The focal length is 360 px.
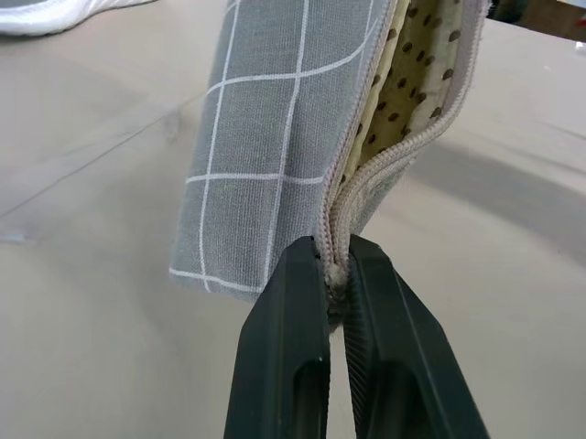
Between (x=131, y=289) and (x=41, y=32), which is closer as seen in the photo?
(x=131, y=289)

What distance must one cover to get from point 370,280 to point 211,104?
4.00 inches

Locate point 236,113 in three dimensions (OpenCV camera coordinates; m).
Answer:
(-0.020, -0.040, 0.133)

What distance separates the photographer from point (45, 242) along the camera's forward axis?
0.198 metres

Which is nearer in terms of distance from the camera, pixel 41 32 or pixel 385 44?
pixel 385 44

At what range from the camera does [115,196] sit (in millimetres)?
223

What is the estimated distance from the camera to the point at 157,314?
0.171 meters

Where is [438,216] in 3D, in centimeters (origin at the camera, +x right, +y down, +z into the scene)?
(9.5, -0.5, 23.3)

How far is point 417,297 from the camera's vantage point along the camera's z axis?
0.223ft

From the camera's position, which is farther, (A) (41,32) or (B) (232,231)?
(A) (41,32)

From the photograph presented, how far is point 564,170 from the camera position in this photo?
0.283 m

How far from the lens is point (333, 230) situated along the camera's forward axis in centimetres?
8.4

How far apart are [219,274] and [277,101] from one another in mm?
64

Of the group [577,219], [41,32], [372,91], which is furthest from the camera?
[41,32]

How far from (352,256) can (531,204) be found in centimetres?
23.7

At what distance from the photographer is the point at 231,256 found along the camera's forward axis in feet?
0.407

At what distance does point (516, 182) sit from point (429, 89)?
20.5 centimetres

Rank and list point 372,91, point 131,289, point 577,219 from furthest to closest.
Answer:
point 577,219 → point 131,289 → point 372,91

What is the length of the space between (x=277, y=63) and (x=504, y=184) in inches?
8.35

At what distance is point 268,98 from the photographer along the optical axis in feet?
0.422

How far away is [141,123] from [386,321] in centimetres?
26.1

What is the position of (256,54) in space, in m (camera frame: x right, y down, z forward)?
(-0.013, -0.064, 0.135)

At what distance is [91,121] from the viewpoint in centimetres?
26.7
